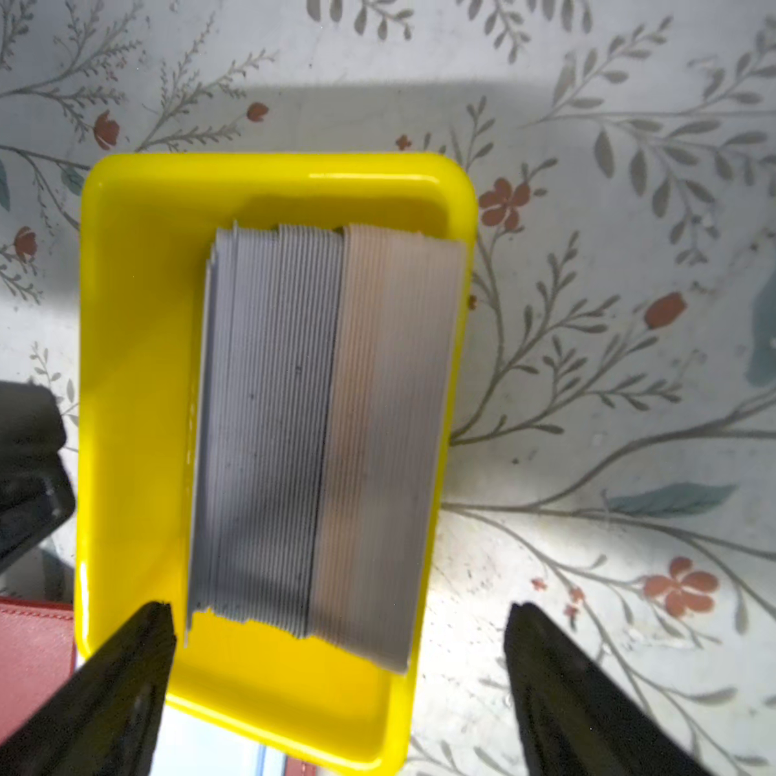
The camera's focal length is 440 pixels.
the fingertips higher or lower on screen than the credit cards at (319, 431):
lower
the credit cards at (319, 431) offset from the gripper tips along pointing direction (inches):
0.5
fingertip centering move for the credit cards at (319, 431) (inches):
0.2 to the left, 1.5 up
